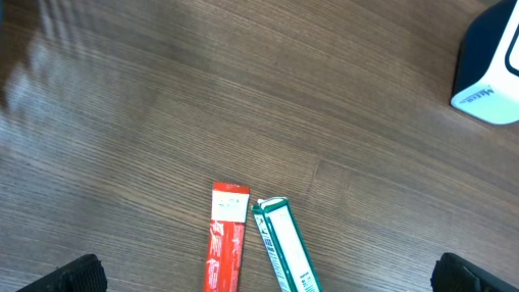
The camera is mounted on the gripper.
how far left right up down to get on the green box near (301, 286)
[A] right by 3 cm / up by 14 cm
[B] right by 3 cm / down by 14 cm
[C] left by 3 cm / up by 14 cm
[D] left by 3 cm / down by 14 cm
B
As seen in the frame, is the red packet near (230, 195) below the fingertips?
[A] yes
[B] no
B
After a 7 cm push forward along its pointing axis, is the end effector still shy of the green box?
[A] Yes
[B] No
A
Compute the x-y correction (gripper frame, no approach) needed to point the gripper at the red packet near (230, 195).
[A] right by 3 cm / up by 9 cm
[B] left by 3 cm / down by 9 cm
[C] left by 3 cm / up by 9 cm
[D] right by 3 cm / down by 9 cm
B
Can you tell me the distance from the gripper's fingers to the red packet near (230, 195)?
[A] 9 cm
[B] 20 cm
B
